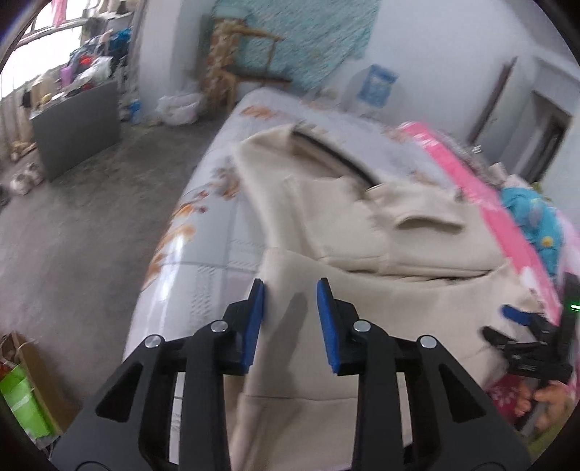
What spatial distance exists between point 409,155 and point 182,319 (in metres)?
0.61

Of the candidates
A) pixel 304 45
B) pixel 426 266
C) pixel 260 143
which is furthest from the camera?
pixel 304 45

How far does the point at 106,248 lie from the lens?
23.19 inches

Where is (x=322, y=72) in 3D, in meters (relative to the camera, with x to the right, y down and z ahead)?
(0.269, -1.383, 1.565)

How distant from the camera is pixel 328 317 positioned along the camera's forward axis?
0.278 ft

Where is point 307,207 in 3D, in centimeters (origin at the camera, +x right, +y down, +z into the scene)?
(1.4, -2.2, 20.4)

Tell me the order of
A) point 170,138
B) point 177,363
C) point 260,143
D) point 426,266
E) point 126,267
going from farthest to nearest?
point 170,138 > point 126,267 > point 260,143 > point 426,266 > point 177,363

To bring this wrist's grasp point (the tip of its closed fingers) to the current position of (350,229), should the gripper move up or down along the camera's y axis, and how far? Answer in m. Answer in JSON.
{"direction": "up", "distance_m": 0.036}

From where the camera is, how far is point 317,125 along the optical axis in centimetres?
44.2

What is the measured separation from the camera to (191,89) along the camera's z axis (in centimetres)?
136.6

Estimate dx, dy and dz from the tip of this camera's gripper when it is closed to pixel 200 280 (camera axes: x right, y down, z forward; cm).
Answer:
(-6.5, 0.0, 1.8)

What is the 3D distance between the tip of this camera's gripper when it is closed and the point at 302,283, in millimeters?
9

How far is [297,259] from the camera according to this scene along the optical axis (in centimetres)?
14.2

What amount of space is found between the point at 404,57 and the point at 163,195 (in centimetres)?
218.6

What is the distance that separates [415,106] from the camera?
1.71 metres

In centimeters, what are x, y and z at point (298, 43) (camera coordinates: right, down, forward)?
(5.3, -157.8, 137.4)

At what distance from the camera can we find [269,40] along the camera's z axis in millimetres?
1325

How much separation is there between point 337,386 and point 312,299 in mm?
59

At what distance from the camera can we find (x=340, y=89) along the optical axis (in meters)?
1.68

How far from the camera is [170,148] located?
3.445 feet

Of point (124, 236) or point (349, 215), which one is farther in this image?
point (124, 236)

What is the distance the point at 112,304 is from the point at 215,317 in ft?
2.08

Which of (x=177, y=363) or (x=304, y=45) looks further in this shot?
(x=304, y=45)

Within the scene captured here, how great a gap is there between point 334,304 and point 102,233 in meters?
0.90

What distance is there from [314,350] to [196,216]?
0.480ft

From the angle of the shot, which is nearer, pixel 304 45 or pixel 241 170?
pixel 241 170

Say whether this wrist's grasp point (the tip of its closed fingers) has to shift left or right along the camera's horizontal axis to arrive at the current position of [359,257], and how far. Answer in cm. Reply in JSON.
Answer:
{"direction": "right", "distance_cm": 5.6}
